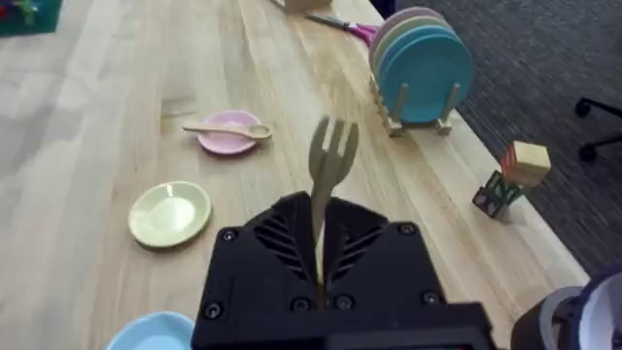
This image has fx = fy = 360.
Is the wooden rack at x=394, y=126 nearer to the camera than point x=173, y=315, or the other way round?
point x=173, y=315
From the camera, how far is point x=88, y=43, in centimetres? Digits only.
55.3
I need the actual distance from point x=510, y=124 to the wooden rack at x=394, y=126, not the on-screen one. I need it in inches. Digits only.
58.4
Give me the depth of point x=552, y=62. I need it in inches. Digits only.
80.1
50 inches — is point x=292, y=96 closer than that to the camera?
Yes.
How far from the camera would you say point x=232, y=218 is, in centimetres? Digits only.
36.4
